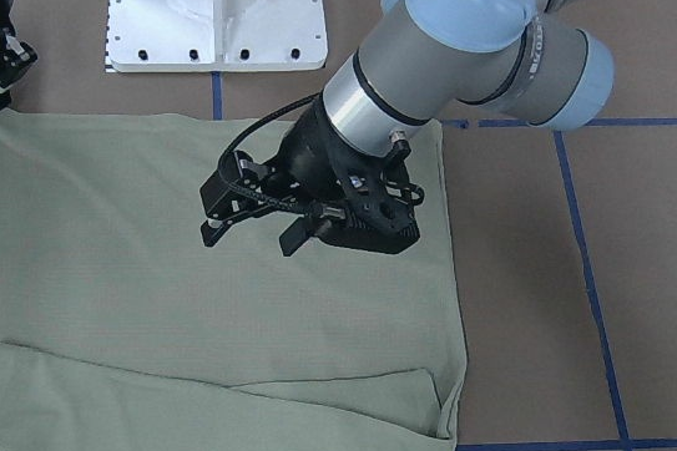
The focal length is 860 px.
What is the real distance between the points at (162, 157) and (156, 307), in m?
0.189
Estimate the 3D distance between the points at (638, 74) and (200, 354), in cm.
65.6
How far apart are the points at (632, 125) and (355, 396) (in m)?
0.496
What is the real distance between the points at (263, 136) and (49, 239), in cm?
26.8
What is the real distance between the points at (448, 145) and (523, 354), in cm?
27.3
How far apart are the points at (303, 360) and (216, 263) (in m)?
0.144
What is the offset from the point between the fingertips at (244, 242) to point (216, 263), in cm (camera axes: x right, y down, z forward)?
-3.6, 0.8, 12.7
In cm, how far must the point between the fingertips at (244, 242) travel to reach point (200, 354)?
14.4
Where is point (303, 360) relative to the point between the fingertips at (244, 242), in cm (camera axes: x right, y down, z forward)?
5.6, 11.0, 8.6
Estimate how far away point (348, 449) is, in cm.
82.2
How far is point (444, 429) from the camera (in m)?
0.840
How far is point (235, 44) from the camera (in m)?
1.024
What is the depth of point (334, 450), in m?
0.829
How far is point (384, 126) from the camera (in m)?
0.624
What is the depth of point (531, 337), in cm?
90.6
